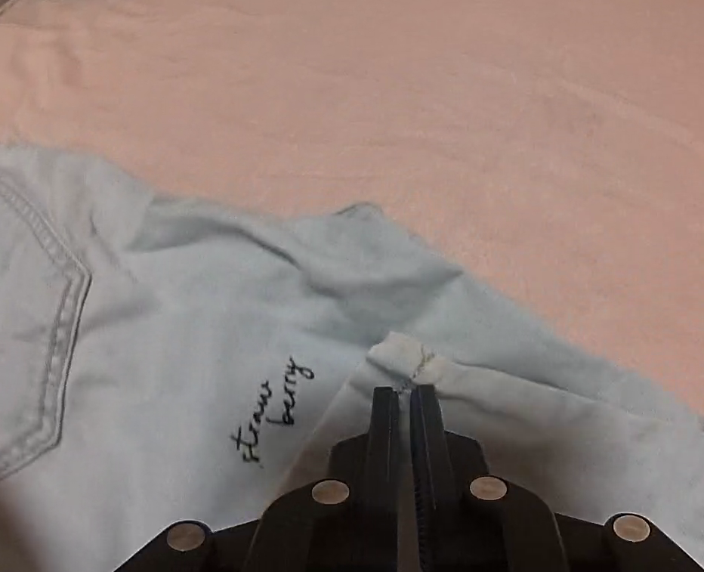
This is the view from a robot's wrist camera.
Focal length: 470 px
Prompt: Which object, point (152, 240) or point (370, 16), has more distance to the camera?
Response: Point (370, 16).

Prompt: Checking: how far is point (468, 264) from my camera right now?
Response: About 5.9 inches.

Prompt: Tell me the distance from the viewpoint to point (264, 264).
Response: About 5.4 inches.

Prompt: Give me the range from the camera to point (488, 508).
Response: About 2.7 inches.

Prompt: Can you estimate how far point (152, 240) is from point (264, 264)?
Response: About 1.7 inches.

